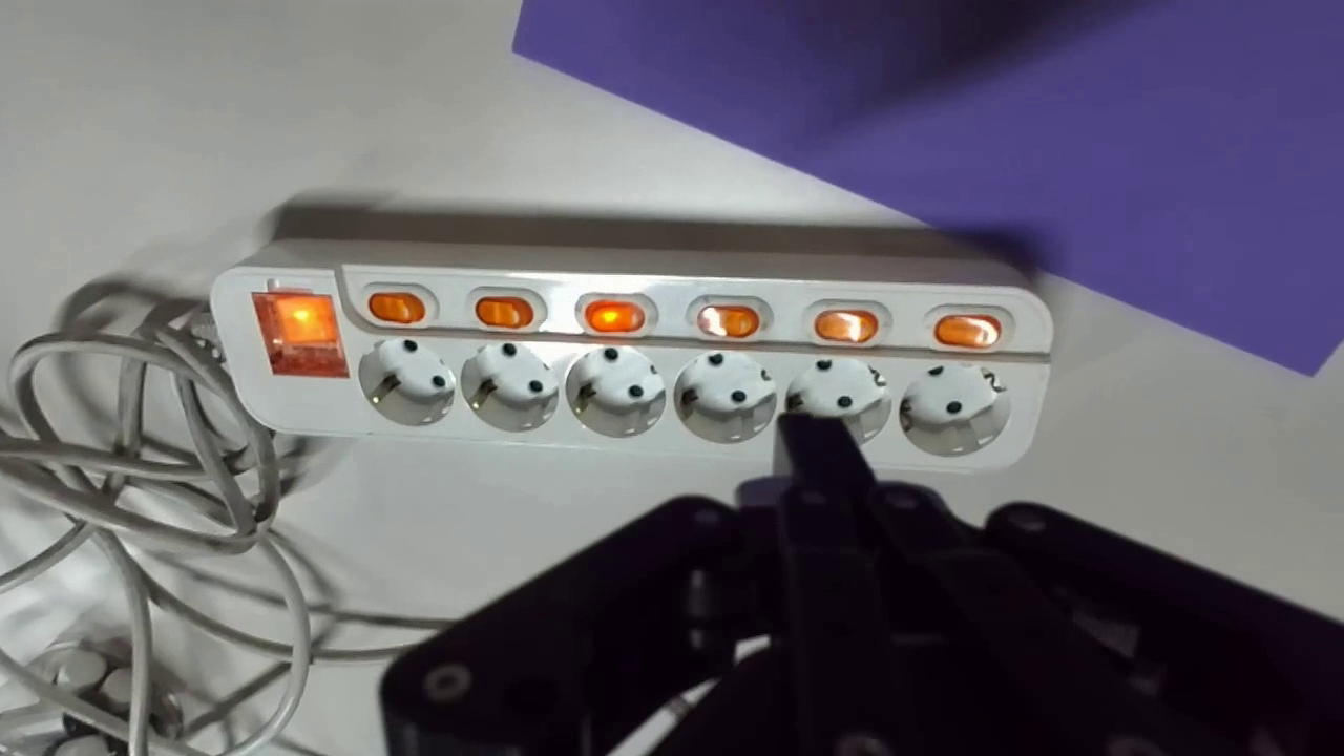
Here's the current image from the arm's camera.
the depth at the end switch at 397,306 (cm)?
28 centimetres.
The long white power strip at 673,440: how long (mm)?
311 millimetres.
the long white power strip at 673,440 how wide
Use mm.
93 millimetres.
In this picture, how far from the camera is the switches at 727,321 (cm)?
28 centimetres.
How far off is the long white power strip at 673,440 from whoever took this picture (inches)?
12 inches.
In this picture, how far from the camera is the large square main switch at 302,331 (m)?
0.29 metres.
